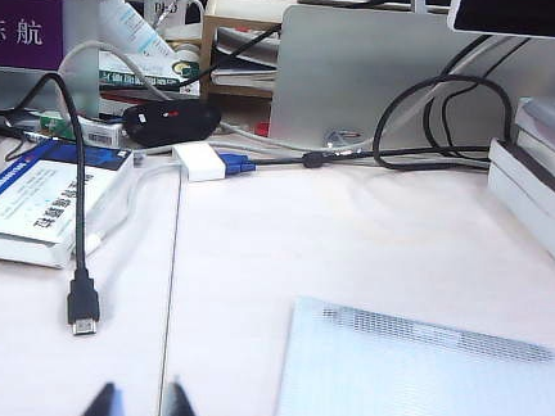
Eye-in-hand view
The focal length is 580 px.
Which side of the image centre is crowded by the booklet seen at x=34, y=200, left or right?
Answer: left
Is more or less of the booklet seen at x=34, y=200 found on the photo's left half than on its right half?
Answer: more
